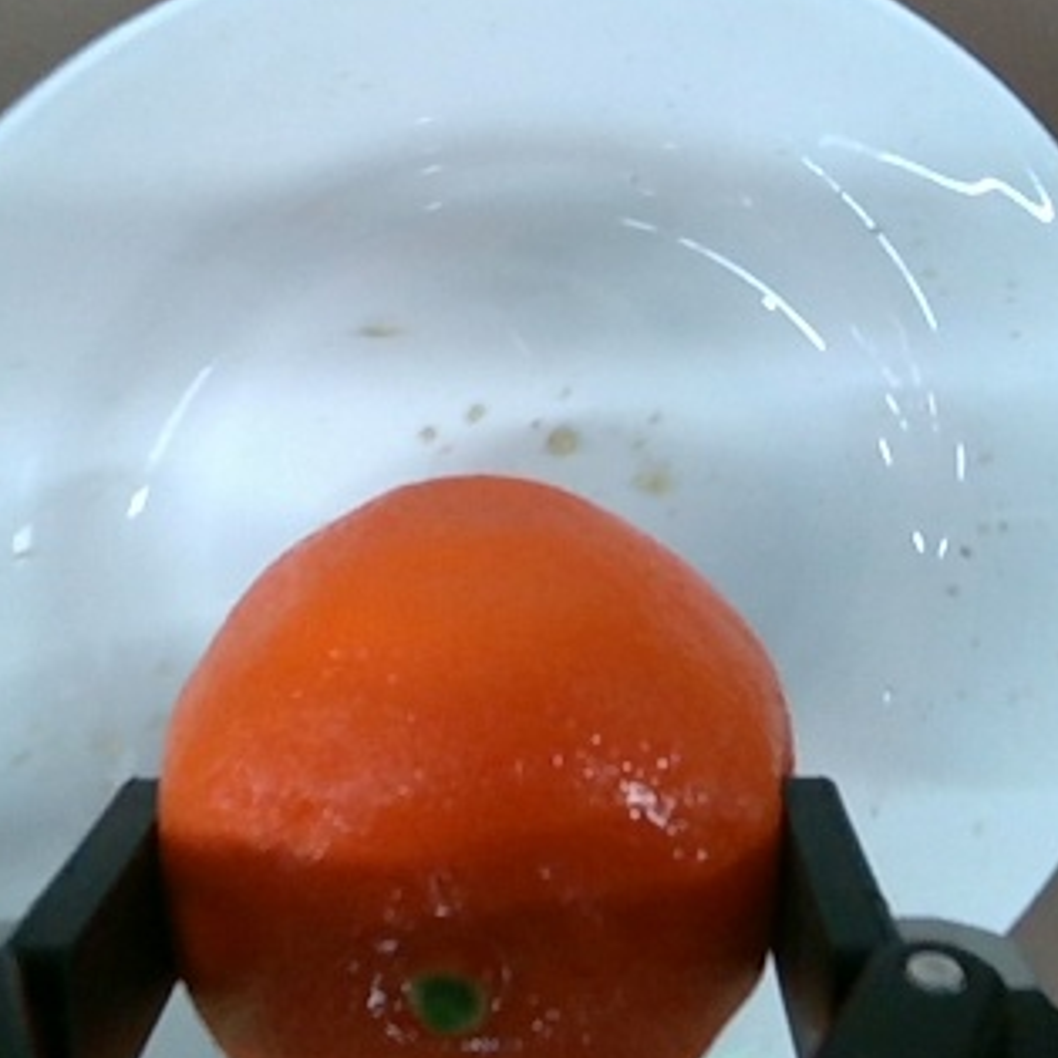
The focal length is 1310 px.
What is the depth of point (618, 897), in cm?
12.5
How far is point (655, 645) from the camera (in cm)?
13.9
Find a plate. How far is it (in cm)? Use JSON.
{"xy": [621, 207], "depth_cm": 21.8}
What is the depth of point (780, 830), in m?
0.141
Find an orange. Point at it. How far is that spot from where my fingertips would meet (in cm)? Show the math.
Where the fingertips would meet: pixel (477, 831), depth ~ 16.4 cm
Orange: pixel (476, 763), depth ~ 12.5 cm
Ahead = object depth - fingertip depth = 12.5 - 16.4 = -3.9 cm
Right of the fingertips ~ 0.2 cm
Down from the fingertips ~ -2.1 cm
Distance = sqrt(ahead**2 + right**2 + down**2) = sqrt((-3.9)**2 + 0.2**2 + (-2.1)**2) = 4.4 cm
